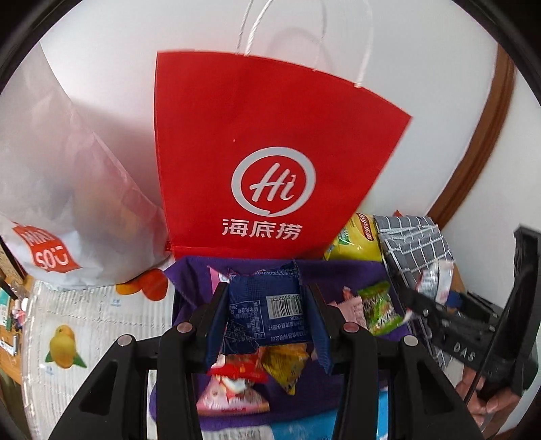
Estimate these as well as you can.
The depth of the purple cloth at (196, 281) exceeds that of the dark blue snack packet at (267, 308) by 6.2 inches.
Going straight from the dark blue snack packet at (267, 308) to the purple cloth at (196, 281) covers 7.2 inches.
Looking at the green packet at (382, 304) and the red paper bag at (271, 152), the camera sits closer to the red paper bag.
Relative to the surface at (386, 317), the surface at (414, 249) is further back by 5.0 inches.
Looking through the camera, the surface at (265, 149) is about 6.7 inches away.
